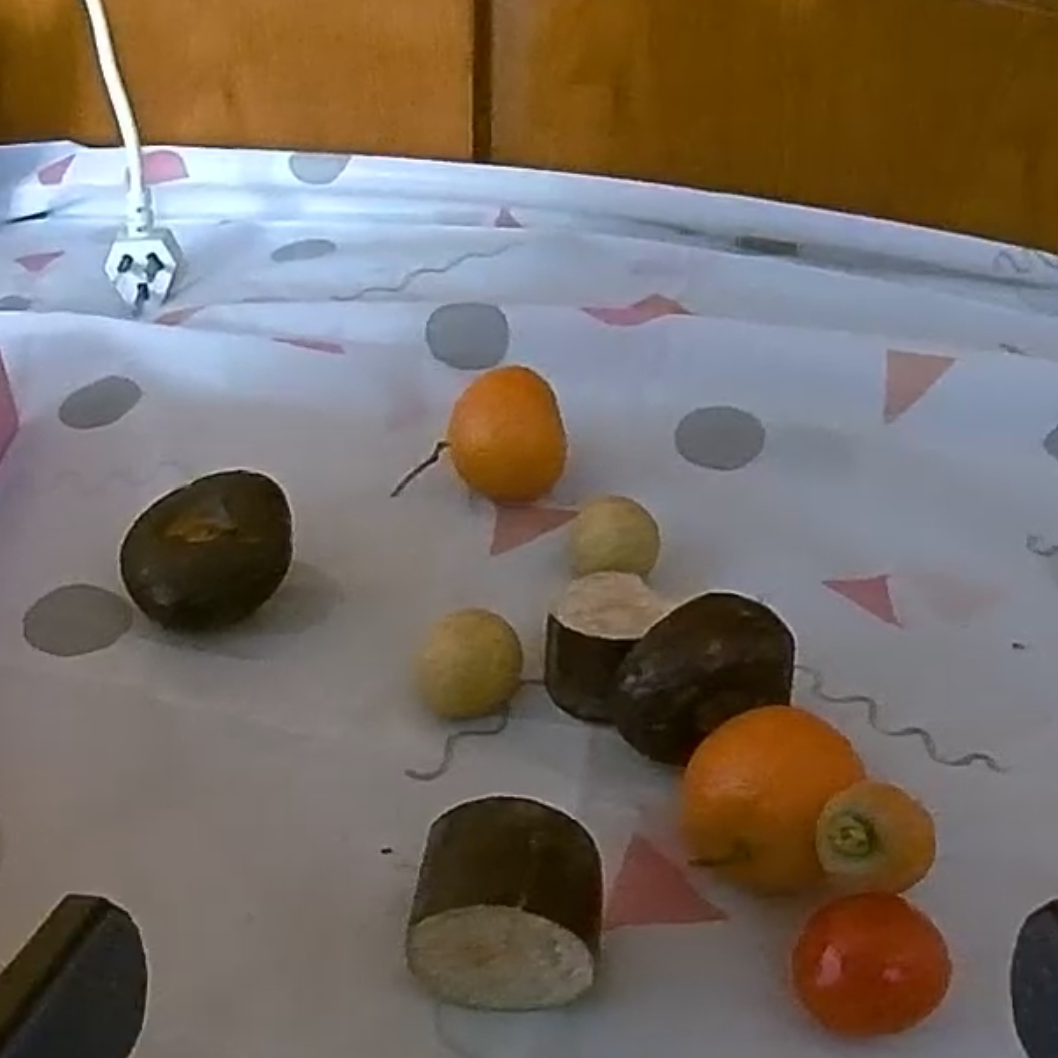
Operator: Would sliding the dark round fruit at (206, 550) a little rightward in the image bring it nearer to the small orange fruit at (878, 836)?
Robot: yes
Operator: Which half of the picture (right or left) would you mask so that the dark round fruit at (206, 550) disappears?
Robot: left
Operator: After a vertical flip of this frame, where would the small orange fruit at (878, 836) appear: left or right?
Robot: right
